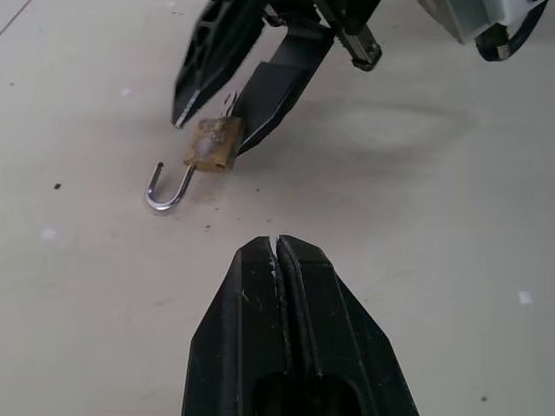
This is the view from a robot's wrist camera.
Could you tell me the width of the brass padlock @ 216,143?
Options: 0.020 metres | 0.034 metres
0.020 metres
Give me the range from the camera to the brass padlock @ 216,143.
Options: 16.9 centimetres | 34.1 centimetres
16.9 centimetres
